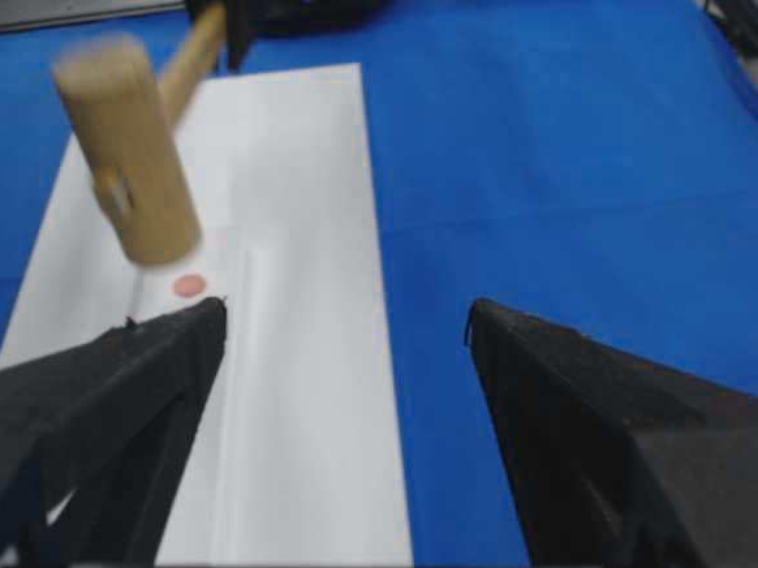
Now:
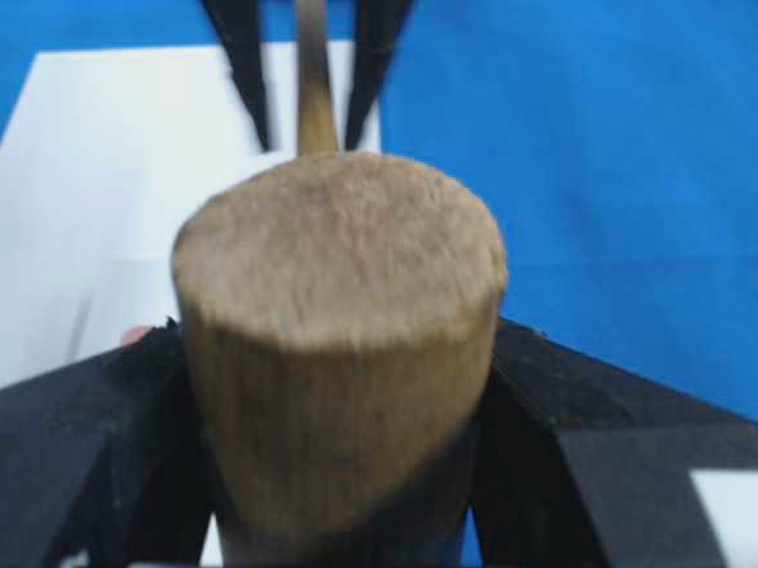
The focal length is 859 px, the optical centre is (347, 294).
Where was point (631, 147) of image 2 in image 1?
[584, 111]
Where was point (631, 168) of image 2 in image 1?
[584, 127]
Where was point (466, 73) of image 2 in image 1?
[446, 65]
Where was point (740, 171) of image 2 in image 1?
[675, 122]
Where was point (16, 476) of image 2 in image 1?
on the gripper
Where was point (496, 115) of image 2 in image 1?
[472, 95]
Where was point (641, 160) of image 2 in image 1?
[593, 121]
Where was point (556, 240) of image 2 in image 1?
[524, 184]
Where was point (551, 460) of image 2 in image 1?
on the gripper
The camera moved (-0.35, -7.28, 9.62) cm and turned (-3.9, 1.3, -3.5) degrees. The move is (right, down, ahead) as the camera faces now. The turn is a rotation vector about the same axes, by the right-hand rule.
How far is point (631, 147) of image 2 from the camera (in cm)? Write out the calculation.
Same point in image 1: (584, 111)
Lens distortion: small
Without the rotation = (584, 111) rotated by (3.9, -1.3, 3.5) degrees = (579, 65)
Disparity in y = 65 − 147 = -82 px
Pixels from centre = 65 − 294 = -229 px
Depth = (focal length × move down − pixels from centre × move ahead) / disparity = (859 × (-7.28) − (-229) × 9.62) / (-82) = (-6253.52 − (-2202.98)) / (-82) = -4050.54 / (-82) = 49.4 cm
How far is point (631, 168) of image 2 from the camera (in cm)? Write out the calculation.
Same point in image 1: (584, 127)
Lens distortion: small
Without the rotation = (584, 127) rotated by (3.9, -1.3, 3.5) degrees = (578, 81)
Disparity in y = 81 − 168 = -87 px
Pixels from centre = 81 − 294 = -213 px
Depth = (focal length × move down − pixels from centre × move ahead) / disparity = (859 × (-7.28) − (-213) × 9.62) / (-87) = (-6253.52 − (-2049.06)) / (-87) = -4204.46 / (-87) = 48.3 cm
